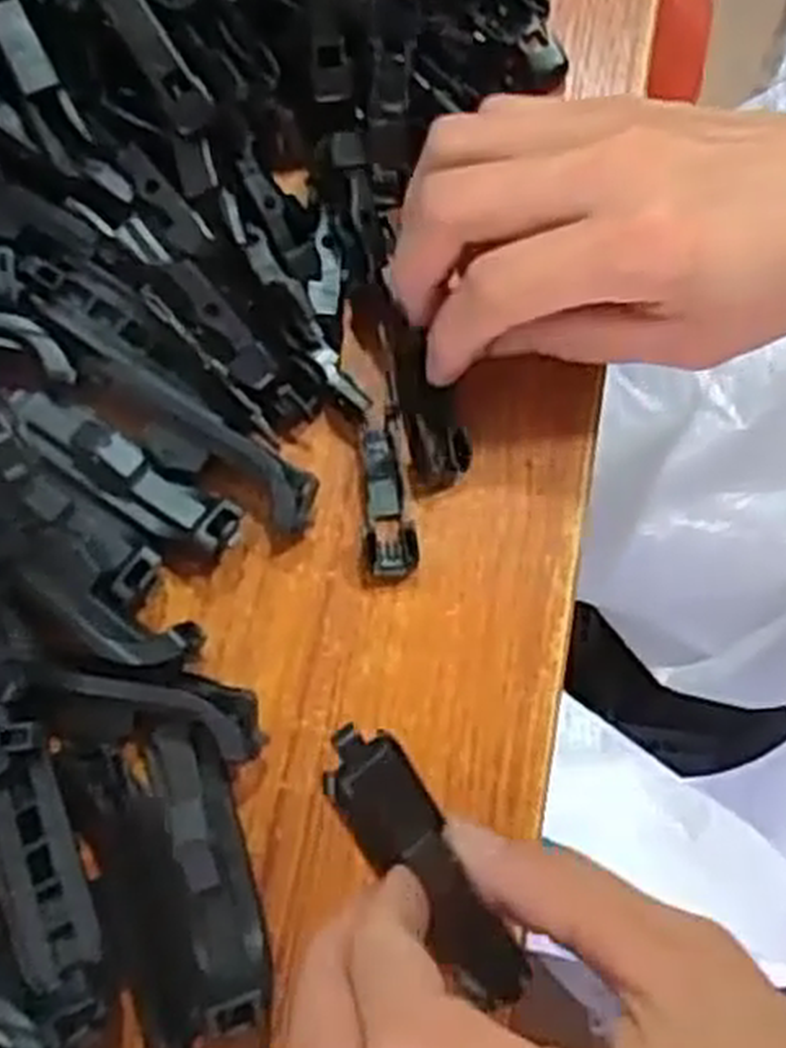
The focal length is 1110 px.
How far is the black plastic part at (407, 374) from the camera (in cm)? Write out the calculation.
Edges: (378, 280), (452, 486)
Real span ≈ 6.0 cm
Span in the image = √((452 - 378)² + (486 - 280)²) = 219 px
Distance = focal length · real span / span in the image = 1110 · 6.0 / 219 = 30.4 cm
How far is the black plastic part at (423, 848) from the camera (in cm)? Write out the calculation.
Edges: (339, 730), (508, 1008)
Real span ≈ 6.8 cm
Span in the image = √((508 - 339)² + (1008 - 730)²) = 325 px
Distance = focal length · real span / span in the image = 1110 · 6.8 / 325 = 23.2 cm
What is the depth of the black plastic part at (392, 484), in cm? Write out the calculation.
Edges: (387, 406), (392, 583)
Real span ≈ 4.7 cm
Span in the image = √((392 - 387)² + (583 - 406)²) = 177 px
Distance = focal length · real span / span in the image = 1110 · 4.7 / 177 = 29.5 cm
